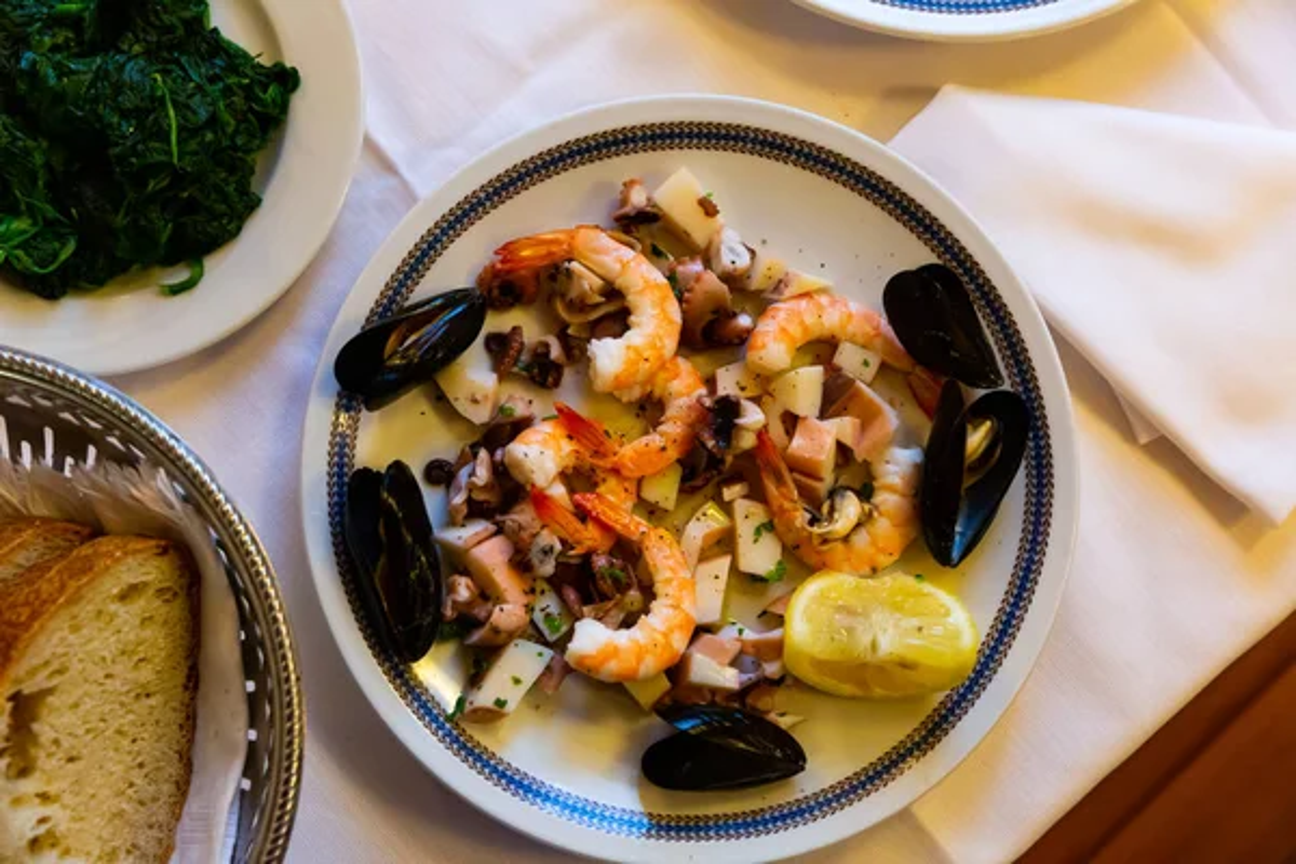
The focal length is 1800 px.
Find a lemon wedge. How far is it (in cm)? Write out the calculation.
Pixel: (878, 636)
Edge pixels: (785, 627), (975, 644)
Size in the image = sqrt((975 - 785)**2 + (644 - 627)**2) = 191 px
True size ~ 6.3 cm
Depth = focal length * true size / size in the image = 1800 * 6.3 / 191 = 59.4 cm
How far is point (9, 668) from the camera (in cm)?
50.2
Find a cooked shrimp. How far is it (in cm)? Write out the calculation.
Pixel: (627, 281)
Edge pixels: (547, 234), (666, 359)
Size in the image = sqrt((666 - 547)**2 + (359 - 234)**2) = 173 px
True size ~ 5.9 cm
Depth = focal length * true size / size in the image = 1800 * 5.9 / 173 = 61.4 cm
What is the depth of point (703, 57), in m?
0.656
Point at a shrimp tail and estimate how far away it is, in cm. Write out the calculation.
Pixel: (534, 251)
Edge pixels: (495, 262), (571, 243)
Size in the image = sqrt((571 - 495)**2 + (262 - 243)**2) = 78 px
True size ~ 2.7 cm
Depth = focal length * true size / size in the image = 1800 * 2.7 / 78 = 62.3 cm
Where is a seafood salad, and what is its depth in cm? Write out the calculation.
Pixel: (685, 480)
Edge pixels: (355, 474), (1009, 487)
Size in the image = sqrt((1009 - 355)**2 + (487 - 474)**2) = 654 px
True size ~ 22.3 cm
Depth = focal length * true size / size in the image = 1800 * 22.3 / 654 = 61.4 cm
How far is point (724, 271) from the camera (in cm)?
62.5
